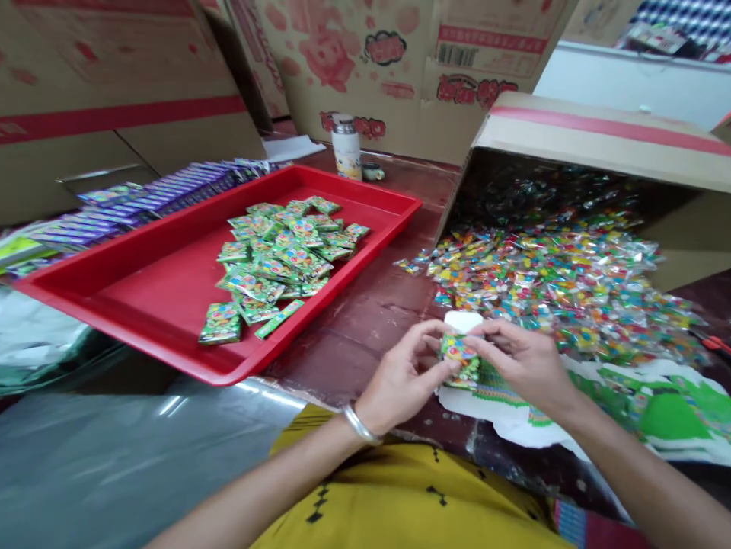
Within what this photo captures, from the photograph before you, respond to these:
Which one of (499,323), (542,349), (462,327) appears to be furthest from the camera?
(462,327)

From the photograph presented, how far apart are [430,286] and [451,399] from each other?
25.0 centimetres

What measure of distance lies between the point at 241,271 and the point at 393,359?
0.301 m

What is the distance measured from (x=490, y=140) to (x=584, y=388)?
1.507 ft

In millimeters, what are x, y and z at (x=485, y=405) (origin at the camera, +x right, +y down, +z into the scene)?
(166, 240, 306)

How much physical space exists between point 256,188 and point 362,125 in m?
0.502

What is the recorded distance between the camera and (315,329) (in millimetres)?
420

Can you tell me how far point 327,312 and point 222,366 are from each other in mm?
166

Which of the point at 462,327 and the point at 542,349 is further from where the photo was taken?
the point at 462,327

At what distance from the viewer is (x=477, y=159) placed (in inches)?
22.28

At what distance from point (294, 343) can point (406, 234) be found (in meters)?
0.390

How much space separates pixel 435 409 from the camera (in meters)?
0.323

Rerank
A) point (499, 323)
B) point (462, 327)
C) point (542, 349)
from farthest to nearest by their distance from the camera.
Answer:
point (462, 327)
point (499, 323)
point (542, 349)

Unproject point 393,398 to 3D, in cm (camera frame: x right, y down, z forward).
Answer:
(2.8, 15.4, 22.6)

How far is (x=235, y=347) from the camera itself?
416 millimetres

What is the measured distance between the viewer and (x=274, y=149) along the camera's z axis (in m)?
0.882

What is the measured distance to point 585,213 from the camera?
1.380 ft

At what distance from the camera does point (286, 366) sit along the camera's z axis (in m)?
0.387

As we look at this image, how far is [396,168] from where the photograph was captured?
0.836 meters

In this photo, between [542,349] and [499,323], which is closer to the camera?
[542,349]

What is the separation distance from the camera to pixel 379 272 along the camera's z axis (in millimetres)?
502

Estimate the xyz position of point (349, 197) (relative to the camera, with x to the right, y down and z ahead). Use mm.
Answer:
(-34, -260, 622)
